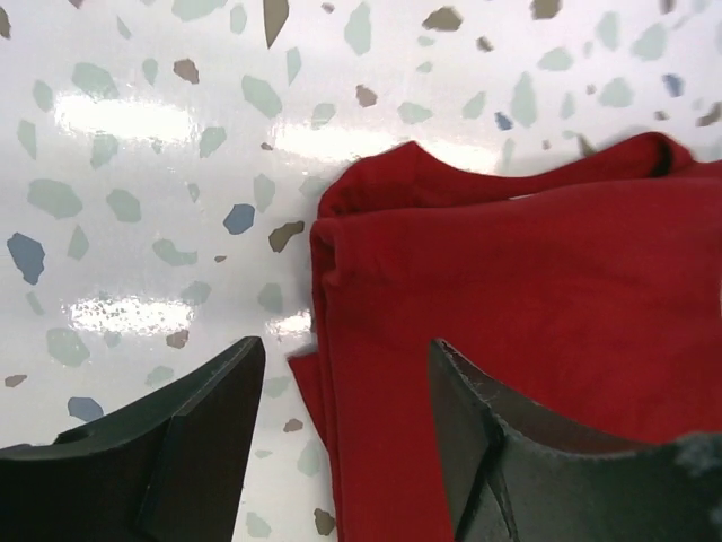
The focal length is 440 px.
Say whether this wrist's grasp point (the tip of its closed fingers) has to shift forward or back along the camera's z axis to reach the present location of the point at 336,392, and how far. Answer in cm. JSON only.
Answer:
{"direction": "forward", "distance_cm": 7.3}

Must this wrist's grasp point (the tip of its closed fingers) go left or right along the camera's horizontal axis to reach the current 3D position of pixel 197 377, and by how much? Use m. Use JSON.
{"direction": "left", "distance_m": 0.033}

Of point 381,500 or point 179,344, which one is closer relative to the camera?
point 179,344

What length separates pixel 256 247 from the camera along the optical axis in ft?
0.679

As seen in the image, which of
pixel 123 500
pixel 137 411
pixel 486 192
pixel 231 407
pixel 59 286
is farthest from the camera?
pixel 486 192

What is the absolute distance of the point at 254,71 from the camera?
191 millimetres

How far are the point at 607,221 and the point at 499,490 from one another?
0.183m

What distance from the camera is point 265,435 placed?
0.227 metres

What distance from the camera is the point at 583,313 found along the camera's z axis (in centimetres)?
23.2

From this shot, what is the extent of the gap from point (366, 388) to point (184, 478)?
149 millimetres

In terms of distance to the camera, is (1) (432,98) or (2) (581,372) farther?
(2) (581,372)

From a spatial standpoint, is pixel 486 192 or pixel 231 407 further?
pixel 486 192

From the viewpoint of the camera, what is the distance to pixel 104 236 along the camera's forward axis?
0.623ft

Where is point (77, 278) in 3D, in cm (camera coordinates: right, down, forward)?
(-12.7, 0.2, 19.0)

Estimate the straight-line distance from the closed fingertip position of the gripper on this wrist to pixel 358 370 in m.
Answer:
0.079

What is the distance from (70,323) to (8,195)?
0.190 ft

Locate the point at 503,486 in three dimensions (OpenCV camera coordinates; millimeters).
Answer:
(22, 34, 70)

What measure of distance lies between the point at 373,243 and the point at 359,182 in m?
0.034

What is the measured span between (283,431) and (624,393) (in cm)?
19.2

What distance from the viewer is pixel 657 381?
25.3 centimetres

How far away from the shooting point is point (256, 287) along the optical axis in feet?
0.692

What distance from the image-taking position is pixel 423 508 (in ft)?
0.805

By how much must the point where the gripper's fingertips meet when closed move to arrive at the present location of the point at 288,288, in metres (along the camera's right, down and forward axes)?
(-0.031, -0.018, 0.066)

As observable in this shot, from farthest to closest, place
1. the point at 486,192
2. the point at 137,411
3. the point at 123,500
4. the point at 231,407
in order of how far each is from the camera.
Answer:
the point at 486,192 > the point at 231,407 > the point at 137,411 > the point at 123,500

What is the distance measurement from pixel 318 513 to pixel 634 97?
0.954 ft

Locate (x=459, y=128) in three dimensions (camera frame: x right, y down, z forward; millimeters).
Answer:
(46, -73, 220)

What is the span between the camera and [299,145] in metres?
0.202
